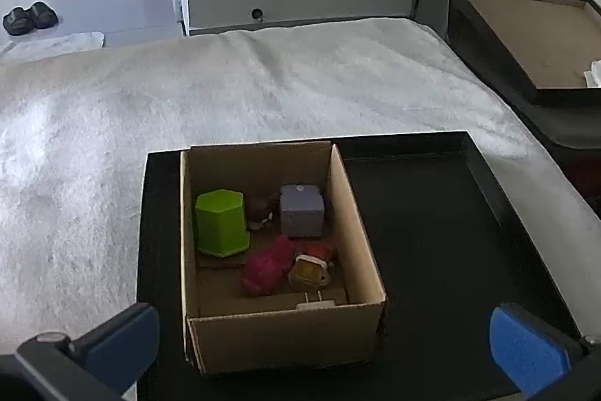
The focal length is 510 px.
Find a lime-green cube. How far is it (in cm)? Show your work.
Pixel: (219, 209)
Opposite edges: (214, 190), (225, 256)
Apparent span = √((225 − 214)² + (256 − 190)²) = 67 px
Real span ≈ 5.9 cm
Depth = focal length × real span / apparent span = 510 × 5.9 / 67 = 44.9 cm
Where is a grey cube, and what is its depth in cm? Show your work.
Pixel: (299, 203)
Opposite edges: (302, 184), (302, 238)
Apparent span = 238 − 184 = 54 px
Real span ≈ 5.0 cm
Depth = focal length × real span / apparent span = 510 × 5.0 / 54 = 47.2 cm
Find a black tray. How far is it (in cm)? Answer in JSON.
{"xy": [452, 247], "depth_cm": 49.9}
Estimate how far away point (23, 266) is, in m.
0.43
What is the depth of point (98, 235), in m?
0.47
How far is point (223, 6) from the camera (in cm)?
164.6
